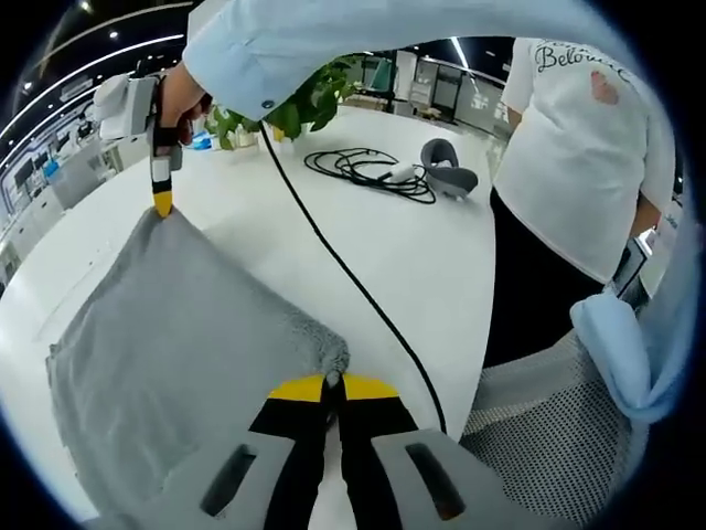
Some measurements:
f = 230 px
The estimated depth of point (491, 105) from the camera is 395 centimeters.
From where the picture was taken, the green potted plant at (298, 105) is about 41 centimeters away.
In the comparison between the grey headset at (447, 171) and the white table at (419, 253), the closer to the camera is the white table.
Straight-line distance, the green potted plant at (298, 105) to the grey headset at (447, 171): 34 centimeters.
